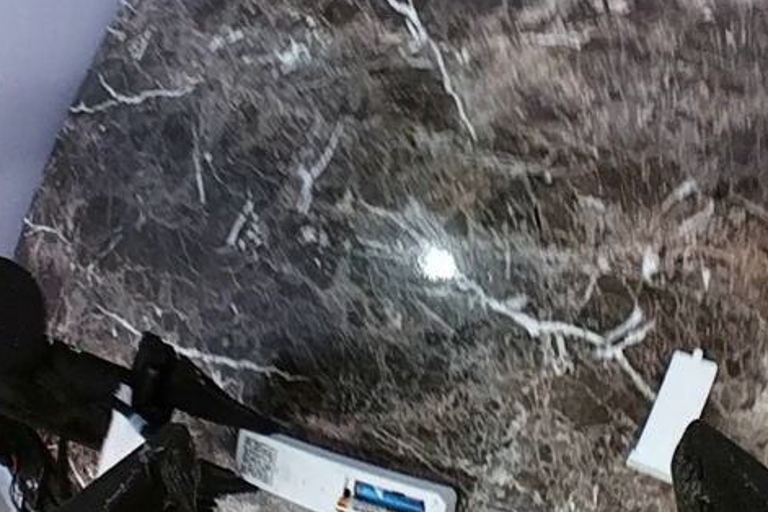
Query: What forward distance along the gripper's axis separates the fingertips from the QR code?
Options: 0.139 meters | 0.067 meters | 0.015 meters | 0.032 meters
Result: 0.139 meters
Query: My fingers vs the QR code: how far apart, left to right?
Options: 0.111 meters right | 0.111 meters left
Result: 0.111 meters left
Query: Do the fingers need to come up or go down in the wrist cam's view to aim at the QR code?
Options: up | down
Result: down
